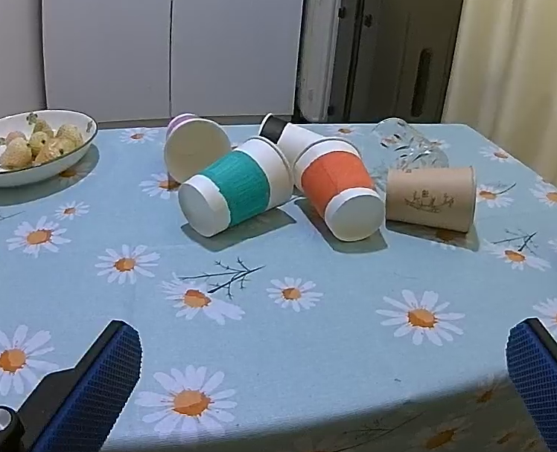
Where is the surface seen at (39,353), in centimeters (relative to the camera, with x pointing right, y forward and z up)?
(-16.9, 28.4, -9.0)

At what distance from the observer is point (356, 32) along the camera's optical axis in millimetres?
1350

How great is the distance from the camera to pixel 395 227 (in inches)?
17.84

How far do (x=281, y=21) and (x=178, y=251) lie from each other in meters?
1.487

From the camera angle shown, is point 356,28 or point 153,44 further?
point 153,44

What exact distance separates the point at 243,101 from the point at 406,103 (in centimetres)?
69.2

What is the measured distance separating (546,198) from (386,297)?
1.060 feet

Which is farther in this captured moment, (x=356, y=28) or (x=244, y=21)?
(x=244, y=21)

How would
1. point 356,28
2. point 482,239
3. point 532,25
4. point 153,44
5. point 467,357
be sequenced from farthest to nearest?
1. point 153,44
2. point 356,28
3. point 532,25
4. point 482,239
5. point 467,357

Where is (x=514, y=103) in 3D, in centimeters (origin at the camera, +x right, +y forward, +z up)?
(68.3, 118.0, 35.3)

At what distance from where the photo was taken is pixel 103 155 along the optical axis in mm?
559

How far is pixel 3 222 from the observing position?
0.413m

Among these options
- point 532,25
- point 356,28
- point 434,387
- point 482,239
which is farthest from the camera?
point 356,28

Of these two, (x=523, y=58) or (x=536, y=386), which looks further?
(x=523, y=58)

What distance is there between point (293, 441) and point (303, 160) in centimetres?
27.8

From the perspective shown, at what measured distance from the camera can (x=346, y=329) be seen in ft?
1.082

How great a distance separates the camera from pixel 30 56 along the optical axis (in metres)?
1.423

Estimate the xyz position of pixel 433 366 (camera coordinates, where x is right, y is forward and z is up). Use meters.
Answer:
(0.105, 0.298, -0.100)

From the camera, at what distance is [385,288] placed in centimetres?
37.2

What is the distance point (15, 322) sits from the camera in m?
0.304

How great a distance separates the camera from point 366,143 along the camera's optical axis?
649 millimetres

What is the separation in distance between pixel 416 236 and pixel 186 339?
0.249 meters

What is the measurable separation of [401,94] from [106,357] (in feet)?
4.588
